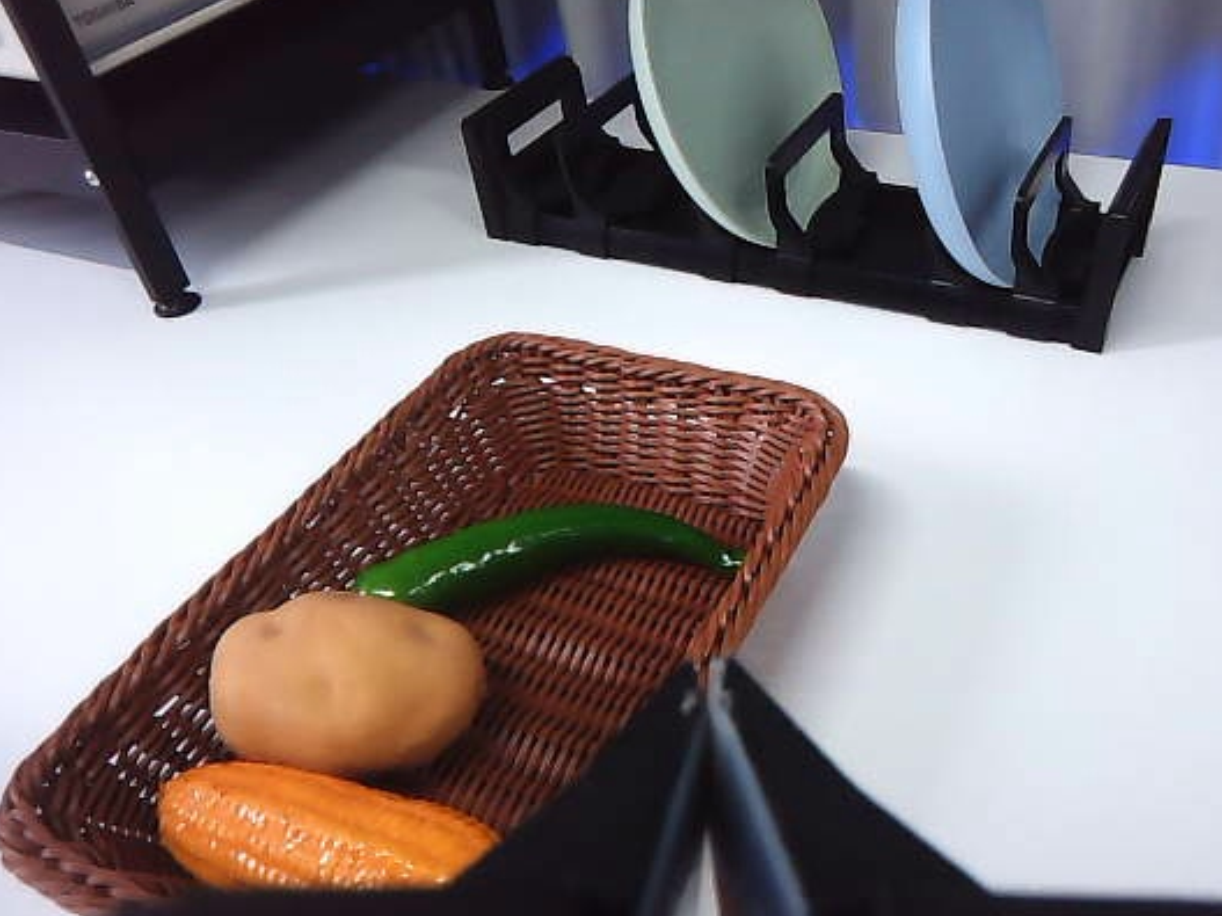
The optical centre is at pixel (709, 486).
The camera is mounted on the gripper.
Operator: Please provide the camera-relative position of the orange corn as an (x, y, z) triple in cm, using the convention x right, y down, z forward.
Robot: -14.0, 10.2, 31.7
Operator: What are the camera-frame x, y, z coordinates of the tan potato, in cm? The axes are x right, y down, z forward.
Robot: -12.1, 6.5, 34.0
